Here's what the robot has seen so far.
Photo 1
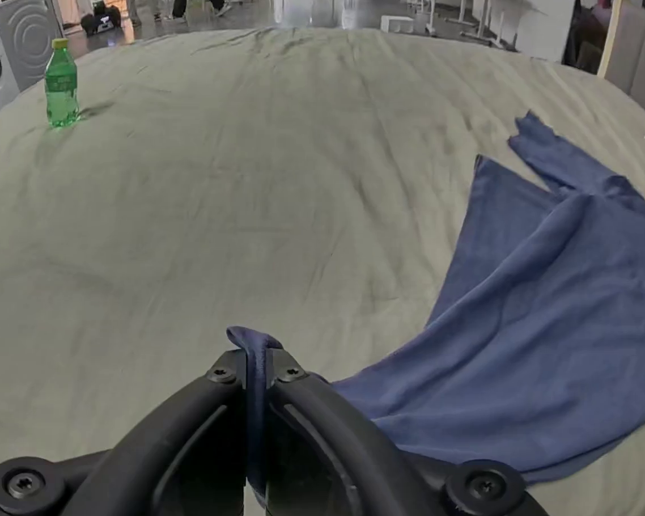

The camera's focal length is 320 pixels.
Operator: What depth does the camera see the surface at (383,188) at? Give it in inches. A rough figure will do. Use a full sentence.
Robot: From the look of it, the surface at (383,188) is 12in from the camera.
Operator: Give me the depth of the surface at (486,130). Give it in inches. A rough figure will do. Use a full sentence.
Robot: The camera sees the surface at (486,130) at a depth of 16in.
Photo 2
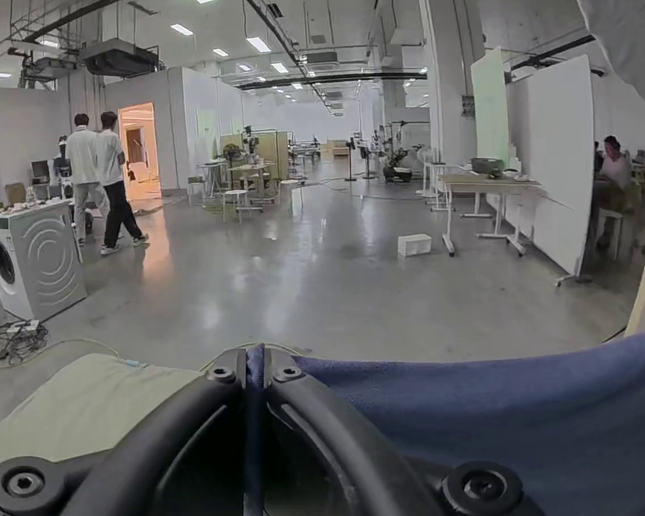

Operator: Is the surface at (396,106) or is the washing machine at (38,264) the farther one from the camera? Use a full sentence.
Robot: As for the surface at (396,106) and the washing machine at (38,264), the farther away is the surface at (396,106).
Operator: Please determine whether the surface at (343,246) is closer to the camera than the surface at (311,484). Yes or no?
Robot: No
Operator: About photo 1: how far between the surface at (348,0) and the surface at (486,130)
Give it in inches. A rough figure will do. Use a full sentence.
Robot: Between the surface at (348,0) and the surface at (486,130), the distance is 212in.
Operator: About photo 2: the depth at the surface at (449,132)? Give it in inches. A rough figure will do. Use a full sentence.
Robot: The surface at (449,132) appears at a camera distance of 201in.
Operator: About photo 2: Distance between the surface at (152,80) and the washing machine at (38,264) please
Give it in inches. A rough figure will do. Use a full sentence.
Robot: The distance from the surface at (152,80) to the washing machine at (38,264) is 231in.
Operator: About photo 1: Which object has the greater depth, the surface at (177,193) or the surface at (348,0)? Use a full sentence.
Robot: Depth comparison of the surface at (177,193) and the surface at (348,0): the farther is the surface at (348,0).
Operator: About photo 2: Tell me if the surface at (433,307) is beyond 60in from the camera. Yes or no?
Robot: Yes
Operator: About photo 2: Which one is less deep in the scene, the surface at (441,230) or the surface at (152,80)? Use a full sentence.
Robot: Between the surface at (152,80) and the surface at (441,230), the nearer to the camera turns out to be the surface at (441,230).
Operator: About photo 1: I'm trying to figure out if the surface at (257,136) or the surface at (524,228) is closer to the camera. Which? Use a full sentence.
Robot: Of the surface at (257,136) and the surface at (524,228), the lower depth value goes to the surface at (524,228).
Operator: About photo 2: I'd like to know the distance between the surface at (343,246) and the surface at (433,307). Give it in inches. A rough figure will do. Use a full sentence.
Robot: Going straight from the surface at (343,246) to the surface at (433,307) covers 60in.
